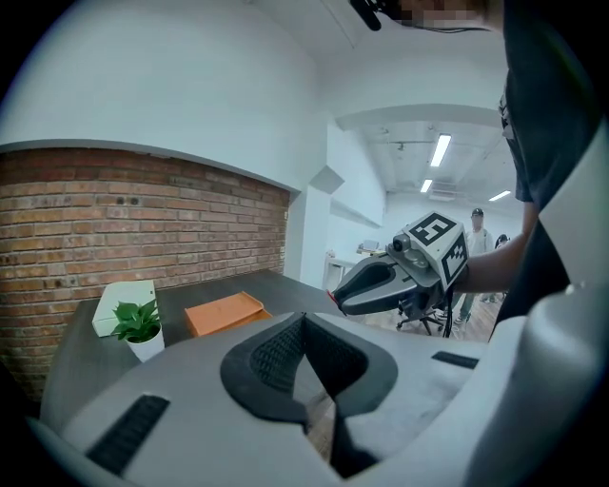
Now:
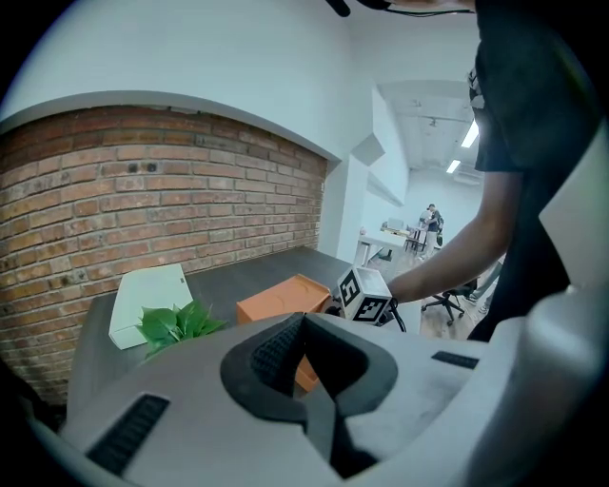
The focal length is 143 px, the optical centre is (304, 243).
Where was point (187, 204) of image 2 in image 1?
[161, 232]
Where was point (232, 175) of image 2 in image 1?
[198, 208]
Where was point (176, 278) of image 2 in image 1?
[147, 290]
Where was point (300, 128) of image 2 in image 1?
[256, 167]
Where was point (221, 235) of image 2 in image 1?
[187, 258]
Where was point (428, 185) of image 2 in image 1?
[404, 205]
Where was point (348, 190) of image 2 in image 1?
[308, 217]
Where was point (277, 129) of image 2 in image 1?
[235, 170]
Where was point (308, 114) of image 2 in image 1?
[265, 154]
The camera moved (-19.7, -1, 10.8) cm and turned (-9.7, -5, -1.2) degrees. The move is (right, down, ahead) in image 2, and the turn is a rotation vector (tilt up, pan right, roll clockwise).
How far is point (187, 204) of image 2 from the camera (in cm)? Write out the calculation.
Match in image 1: (161, 232)
Lens distortion: too large to triangulate
Depth ≈ 48.2 cm
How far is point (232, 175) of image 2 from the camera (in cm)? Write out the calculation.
Match in image 1: (198, 208)
Lens distortion: too large to triangulate
Depth ≈ 58.9 cm
